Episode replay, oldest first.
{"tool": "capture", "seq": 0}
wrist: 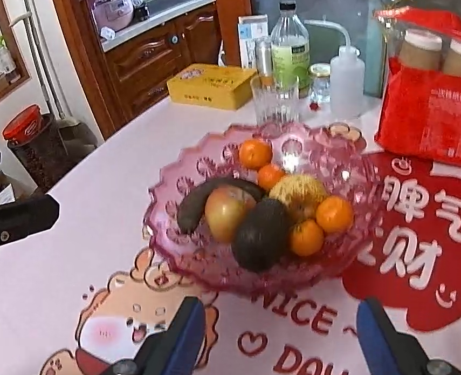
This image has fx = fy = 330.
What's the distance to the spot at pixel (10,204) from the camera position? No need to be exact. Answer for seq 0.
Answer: approximately 5 inches
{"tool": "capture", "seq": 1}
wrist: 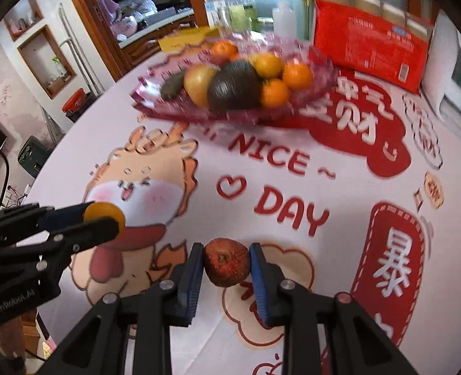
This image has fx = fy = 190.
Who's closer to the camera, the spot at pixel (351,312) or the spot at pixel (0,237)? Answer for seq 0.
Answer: the spot at pixel (0,237)
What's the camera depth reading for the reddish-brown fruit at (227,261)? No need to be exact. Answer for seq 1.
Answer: approximately 4 inches
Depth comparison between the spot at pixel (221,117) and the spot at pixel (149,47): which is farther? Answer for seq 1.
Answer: the spot at pixel (149,47)
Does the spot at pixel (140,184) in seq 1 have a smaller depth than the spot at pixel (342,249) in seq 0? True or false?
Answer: true
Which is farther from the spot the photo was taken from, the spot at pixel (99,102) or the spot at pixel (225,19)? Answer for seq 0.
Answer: the spot at pixel (99,102)
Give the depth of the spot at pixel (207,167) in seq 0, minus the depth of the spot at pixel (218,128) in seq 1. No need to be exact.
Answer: 8 inches
